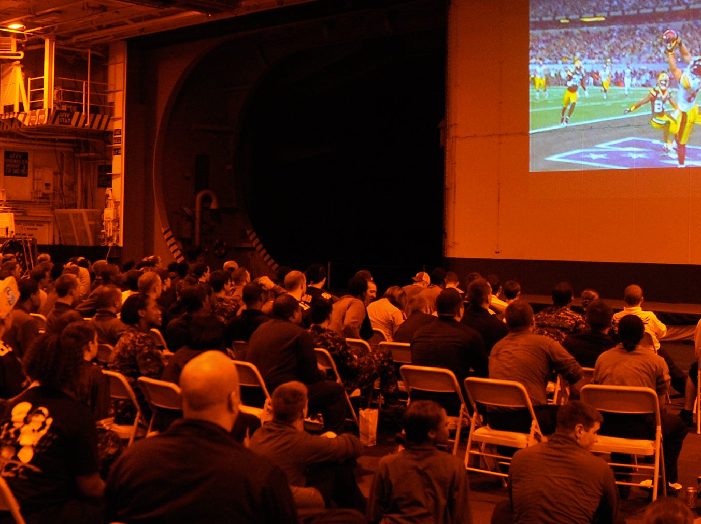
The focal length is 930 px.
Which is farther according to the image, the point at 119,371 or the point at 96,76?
the point at 96,76

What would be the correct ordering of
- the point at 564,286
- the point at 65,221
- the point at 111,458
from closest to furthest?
the point at 111,458
the point at 564,286
the point at 65,221

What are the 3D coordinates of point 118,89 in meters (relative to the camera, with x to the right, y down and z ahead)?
(-5.17, -3.84, 20.77)

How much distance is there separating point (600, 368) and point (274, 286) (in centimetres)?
400

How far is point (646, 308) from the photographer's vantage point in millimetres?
12015

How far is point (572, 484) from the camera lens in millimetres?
3690

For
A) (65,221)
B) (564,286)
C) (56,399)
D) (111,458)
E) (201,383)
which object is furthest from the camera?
(65,221)

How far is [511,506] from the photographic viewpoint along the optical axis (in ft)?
13.0

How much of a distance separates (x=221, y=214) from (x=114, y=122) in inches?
122

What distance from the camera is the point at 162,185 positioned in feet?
65.9

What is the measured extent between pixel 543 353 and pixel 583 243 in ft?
28.5

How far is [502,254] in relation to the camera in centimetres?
1462

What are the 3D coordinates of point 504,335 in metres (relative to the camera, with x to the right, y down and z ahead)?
(1.02, 0.48, 6.12)

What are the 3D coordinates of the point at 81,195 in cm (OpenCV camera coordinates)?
(-637, -157, 2213)

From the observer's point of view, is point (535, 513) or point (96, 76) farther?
point (96, 76)

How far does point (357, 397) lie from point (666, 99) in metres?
7.89

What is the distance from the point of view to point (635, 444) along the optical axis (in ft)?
16.3

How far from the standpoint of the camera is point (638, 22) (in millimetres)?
12749

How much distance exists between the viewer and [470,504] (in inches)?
191

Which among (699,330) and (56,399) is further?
(699,330)

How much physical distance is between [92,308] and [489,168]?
867cm

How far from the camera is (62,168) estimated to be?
2192 cm

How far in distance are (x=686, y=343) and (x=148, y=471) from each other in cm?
1031
